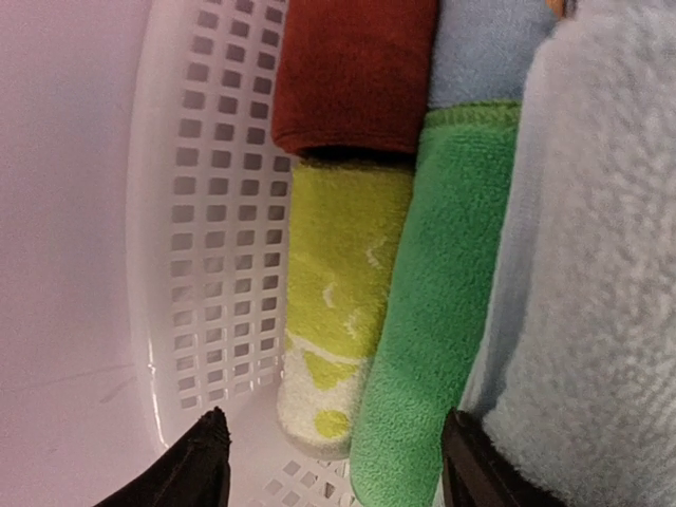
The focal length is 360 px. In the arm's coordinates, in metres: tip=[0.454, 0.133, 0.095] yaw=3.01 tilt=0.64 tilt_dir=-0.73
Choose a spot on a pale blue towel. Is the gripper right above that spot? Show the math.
Pale blue towel: at (489, 39)
Where the gripper would land: (375, 394)
Error right in the image ≈ 0.035 m
Error up in the image ≈ 0.114 m
Image right, in the arm's axes = (cos(yaw), sin(yaw)) = (cos(3.01), sin(3.01)) = (-0.991, 0.131)
Image up, in the arm's axes = (-sin(yaw), cos(yaw)) = (-0.131, -0.991)
Move = error right * image right + error up * image up = 0.035 * (-0.991, 0.131) + 0.114 * (-0.131, -0.991) = (-0.050, -0.108) m
Target = tip + move = (0.454, 0.133) + (-0.050, -0.108) = (0.404, 0.025) m
Length of the move = sqrt((-0.050)^2 + (-0.108)^2) = 0.119 m
Lined up (within 0.02 m)? 0.119 >= 0.02, so no
